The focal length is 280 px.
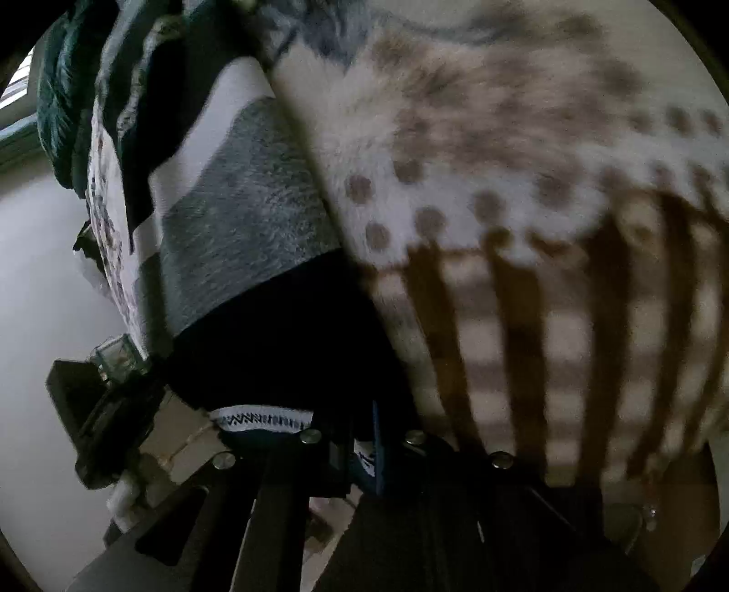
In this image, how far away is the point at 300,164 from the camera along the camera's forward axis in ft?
0.264
